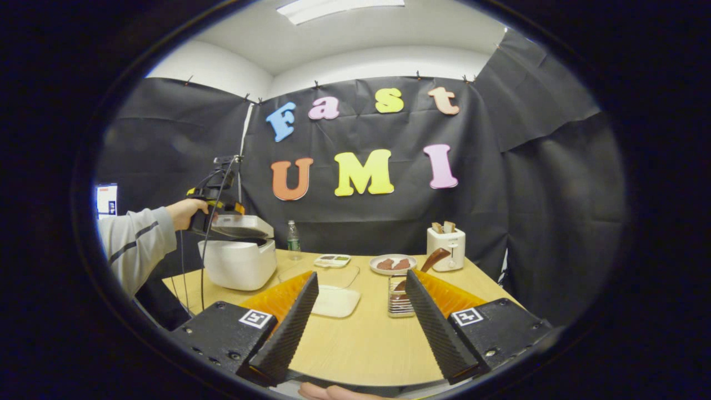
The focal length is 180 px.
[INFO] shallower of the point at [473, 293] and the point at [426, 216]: the point at [473, 293]
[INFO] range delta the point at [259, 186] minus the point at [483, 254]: 24 cm
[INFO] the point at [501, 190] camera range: 84 cm
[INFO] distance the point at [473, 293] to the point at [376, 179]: 84 cm
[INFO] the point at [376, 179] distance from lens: 104 cm
